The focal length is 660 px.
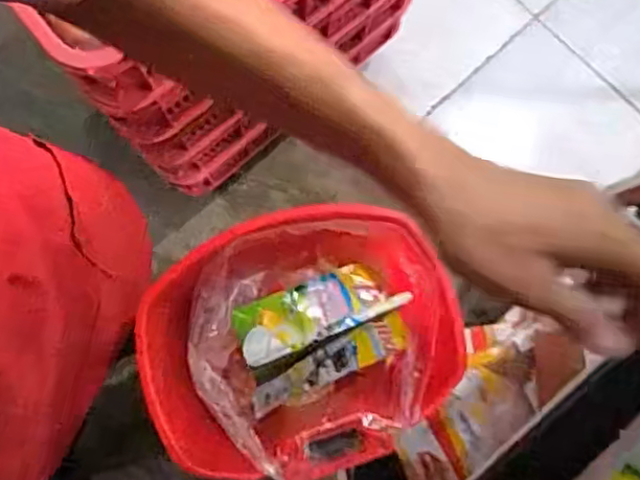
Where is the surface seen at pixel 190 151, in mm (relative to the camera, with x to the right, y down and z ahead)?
(-206, -142, 1024)

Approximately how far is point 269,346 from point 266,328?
0.076 feet

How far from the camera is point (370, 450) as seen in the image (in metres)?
0.823

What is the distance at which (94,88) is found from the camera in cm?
73.9

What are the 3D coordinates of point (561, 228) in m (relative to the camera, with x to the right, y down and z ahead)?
(0.118, -0.007, 0.336)

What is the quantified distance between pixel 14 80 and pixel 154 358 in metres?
0.822

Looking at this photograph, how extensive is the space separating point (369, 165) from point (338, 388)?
617 mm

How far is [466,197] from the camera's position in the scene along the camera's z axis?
1.130 feet

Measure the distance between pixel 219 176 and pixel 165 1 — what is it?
0.919 meters

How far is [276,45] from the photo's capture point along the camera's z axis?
1.162 feet

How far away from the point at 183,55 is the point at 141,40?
0.092ft

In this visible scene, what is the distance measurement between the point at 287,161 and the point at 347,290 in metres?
0.584

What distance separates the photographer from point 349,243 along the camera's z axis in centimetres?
97.8

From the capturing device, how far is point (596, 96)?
150.4 cm

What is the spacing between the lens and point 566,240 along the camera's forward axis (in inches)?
13.20

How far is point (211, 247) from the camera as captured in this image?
84.9 cm

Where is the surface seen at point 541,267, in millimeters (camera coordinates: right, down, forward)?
(107, 11, 334)

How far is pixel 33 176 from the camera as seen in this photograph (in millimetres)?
563
